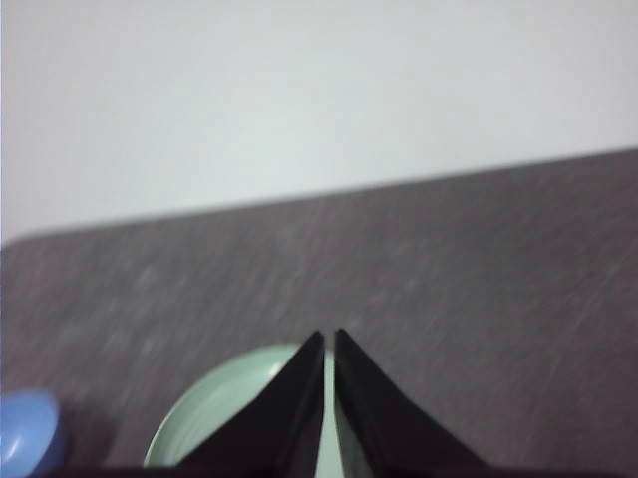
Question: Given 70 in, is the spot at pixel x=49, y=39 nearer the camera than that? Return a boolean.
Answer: true

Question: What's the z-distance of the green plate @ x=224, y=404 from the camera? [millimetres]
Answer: 441

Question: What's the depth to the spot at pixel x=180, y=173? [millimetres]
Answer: 812

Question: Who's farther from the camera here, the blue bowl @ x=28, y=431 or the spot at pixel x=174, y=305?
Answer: spot at pixel x=174, y=305

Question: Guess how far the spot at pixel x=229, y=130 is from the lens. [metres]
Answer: 0.754

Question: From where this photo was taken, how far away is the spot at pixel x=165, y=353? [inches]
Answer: 20.9

